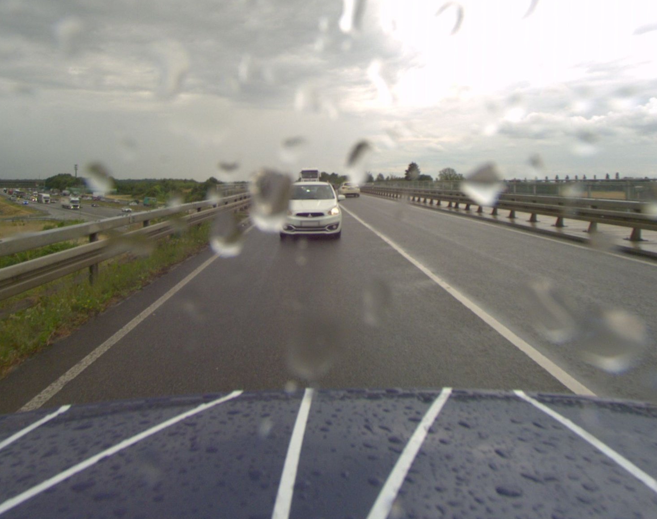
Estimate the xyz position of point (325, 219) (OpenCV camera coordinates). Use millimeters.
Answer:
(-94, -1009, 10159)

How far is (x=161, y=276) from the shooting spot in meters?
7.21

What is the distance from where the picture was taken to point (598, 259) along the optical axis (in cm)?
833

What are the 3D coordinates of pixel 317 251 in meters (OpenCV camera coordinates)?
(-0.30, -0.24, 10.15)

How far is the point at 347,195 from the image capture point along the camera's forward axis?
35.4 meters

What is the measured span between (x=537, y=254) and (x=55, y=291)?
342 inches

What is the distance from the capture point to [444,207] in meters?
21.3

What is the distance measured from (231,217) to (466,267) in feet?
36.5

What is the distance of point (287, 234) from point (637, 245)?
7.58 metres

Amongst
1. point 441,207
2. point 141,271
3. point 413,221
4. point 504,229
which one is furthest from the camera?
point 441,207

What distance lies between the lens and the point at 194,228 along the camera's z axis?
10212 mm

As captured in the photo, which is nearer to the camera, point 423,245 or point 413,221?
point 423,245

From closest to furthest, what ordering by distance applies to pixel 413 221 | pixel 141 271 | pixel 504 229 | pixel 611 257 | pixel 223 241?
1. pixel 141 271
2. pixel 611 257
3. pixel 223 241
4. pixel 504 229
5. pixel 413 221

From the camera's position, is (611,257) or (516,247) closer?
(611,257)

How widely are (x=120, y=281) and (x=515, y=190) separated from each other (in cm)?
1884

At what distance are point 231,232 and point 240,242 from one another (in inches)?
89.4

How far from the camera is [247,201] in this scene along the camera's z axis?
1863 cm

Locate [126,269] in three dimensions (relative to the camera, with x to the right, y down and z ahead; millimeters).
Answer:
(-4093, 197, 8185)

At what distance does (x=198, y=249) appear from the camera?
32.7 ft

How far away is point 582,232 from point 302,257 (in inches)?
313

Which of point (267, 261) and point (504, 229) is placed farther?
point (504, 229)

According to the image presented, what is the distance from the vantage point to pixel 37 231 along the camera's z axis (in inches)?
2725

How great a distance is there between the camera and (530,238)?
36.1 ft
